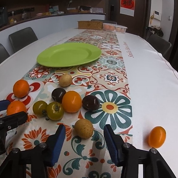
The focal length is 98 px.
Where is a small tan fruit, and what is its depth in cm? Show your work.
Position in the image: (84, 128)
Endpoints: (77, 120), (90, 137)
Size in the image = √((90 − 77)² + (137 − 120)²) = 21 px
Actual size ≈ 2.8 cm
Distance = focal length × actual size / size in the image = 98 × 2.8 / 21 = 13.1 cm
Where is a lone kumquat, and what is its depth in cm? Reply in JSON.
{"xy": [157, 137], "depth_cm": 10.5}
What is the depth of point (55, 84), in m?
0.213
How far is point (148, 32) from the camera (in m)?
1.418
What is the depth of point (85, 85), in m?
0.210
